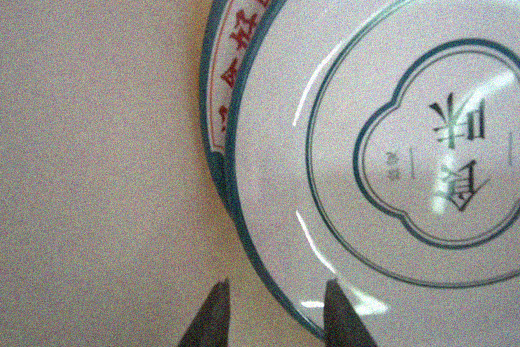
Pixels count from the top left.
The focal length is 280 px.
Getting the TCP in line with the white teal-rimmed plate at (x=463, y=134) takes 7.9 cm to the right and 3.6 cm up.
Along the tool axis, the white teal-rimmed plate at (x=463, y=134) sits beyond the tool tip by 4.3 cm.
